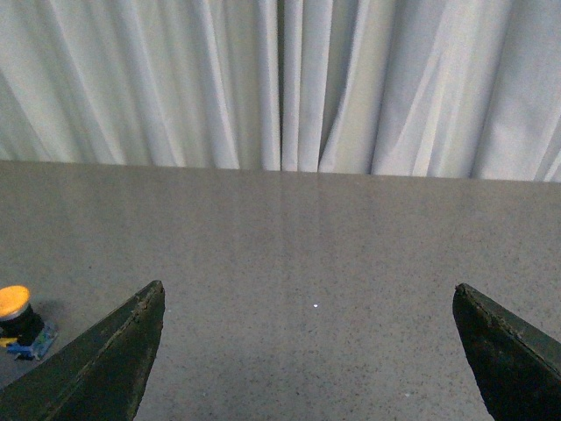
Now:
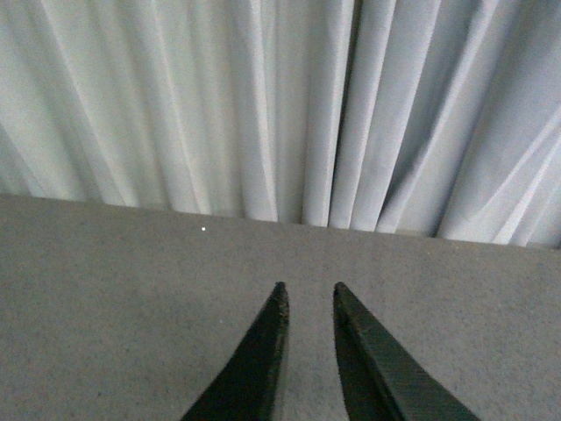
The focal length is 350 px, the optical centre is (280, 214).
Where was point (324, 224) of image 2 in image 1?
[277, 169]
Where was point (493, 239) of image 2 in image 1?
[412, 171]
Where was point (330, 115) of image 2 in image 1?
[269, 71]
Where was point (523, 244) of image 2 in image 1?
[437, 174]
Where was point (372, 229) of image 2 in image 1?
[315, 170]
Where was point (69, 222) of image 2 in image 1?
[69, 176]
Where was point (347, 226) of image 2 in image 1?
[295, 169]
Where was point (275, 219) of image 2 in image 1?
[237, 167]
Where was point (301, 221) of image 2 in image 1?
[260, 168]
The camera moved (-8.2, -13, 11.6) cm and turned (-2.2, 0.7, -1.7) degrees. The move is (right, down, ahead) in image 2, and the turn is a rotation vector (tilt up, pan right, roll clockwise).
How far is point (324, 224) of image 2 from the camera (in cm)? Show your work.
Same point in image 1: (277, 169)
Lens distortion: small
With the camera's turn undone = (277, 169) rotated by (2.2, -0.7, 1.7) degrees = (274, 155)
Disparity in y = 155 - 224 = -69 px
Pixels from centre = 155 - 214 = -59 px
Depth = (focal length × move down - pixels from centre × move ahead) / disparity = (350 × (-13) - (-59) × 11.6) / (-69) = (-4550 - (-684.4)) / (-69) = -3865.6 / (-69) = 56.0 cm
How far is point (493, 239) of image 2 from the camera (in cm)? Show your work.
Same point in image 1: (412, 171)
Lens distortion: small
With the camera's turn undone = (412, 171) rotated by (2.2, -0.7, 1.7) degrees = (409, 161)
Disparity in x = 409 - 493 = -84 px
Pixels from centre = 409 - 280 = 129 px
Depth = (focal length × move right - pixels from centre × move ahead) / disparity = (350 × (-8.2) - 129 × 11.6) / (-84) = (-2870 - 1496.4) / (-84) = -4366.4 / (-84) = 52.0 cm
